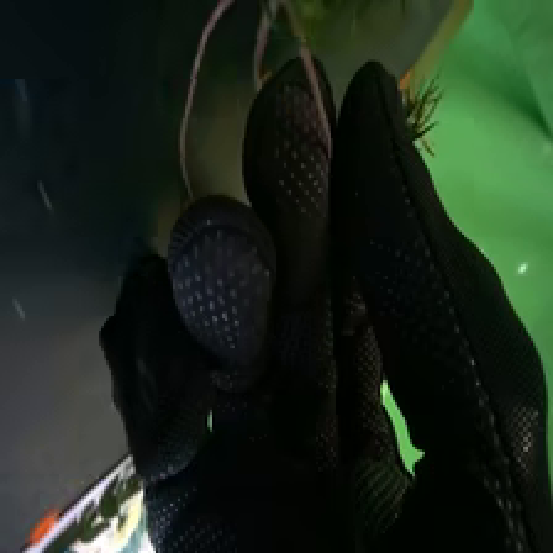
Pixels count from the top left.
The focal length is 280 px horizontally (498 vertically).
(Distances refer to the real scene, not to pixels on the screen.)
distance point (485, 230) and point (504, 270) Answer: 115 millimetres
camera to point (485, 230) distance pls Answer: 1057 millimetres
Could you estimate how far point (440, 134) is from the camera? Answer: 1053 millimetres
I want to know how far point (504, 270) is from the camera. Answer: 1059 millimetres
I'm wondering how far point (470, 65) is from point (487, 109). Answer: 111 millimetres
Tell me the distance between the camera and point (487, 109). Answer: 1012 millimetres
